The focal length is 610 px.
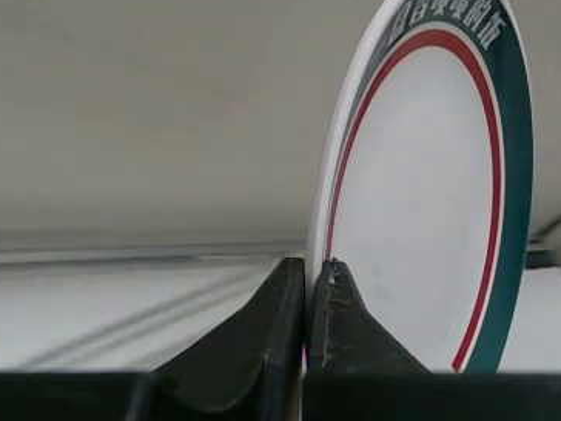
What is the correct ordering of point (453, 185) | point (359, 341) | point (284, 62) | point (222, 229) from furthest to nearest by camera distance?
point (222, 229) → point (284, 62) → point (453, 185) → point (359, 341)

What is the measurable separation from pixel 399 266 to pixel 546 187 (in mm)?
683

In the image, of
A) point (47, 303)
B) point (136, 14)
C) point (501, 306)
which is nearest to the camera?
point (501, 306)

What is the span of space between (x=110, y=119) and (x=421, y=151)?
0.305 meters

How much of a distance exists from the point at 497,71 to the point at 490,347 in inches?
4.64

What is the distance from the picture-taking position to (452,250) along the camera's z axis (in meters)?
0.232

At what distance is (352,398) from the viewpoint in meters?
0.034

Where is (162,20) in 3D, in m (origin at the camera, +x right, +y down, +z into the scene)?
(-0.075, -0.122, 0.397)

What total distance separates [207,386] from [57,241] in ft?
1.637

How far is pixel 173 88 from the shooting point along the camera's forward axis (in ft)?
1.468

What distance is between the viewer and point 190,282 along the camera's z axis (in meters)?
0.585

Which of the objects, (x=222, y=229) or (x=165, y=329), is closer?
(x=165, y=329)

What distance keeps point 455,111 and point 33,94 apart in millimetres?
304

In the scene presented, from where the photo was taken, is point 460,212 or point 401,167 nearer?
point 401,167

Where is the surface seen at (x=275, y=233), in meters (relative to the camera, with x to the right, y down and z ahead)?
(-0.004, 0.025, 0.653)

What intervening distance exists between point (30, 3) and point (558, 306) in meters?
0.780

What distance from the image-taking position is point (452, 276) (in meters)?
0.236

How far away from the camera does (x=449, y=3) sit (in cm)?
18.5

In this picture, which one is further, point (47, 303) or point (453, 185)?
point (47, 303)

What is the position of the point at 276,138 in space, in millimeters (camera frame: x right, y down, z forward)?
(-2, -63, 529)

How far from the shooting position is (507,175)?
0.251m

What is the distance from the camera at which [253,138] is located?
52.0 centimetres

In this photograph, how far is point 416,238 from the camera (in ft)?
0.685
